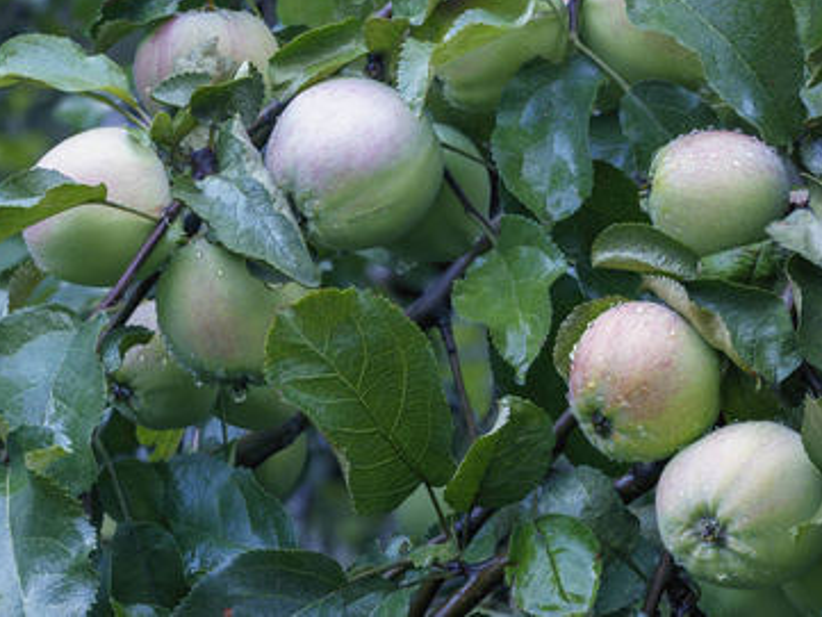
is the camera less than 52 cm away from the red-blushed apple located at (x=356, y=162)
no
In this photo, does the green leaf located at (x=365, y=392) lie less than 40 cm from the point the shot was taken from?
no
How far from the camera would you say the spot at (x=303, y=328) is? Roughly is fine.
roughly 67 cm
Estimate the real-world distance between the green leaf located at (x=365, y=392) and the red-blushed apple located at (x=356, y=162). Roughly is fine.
roughly 9 cm
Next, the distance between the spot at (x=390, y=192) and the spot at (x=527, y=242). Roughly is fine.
roughly 6 cm
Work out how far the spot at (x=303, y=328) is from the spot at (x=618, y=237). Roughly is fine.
roughly 12 cm
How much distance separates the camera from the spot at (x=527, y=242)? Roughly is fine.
roughly 75 cm
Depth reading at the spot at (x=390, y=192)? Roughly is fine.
roughly 72 cm
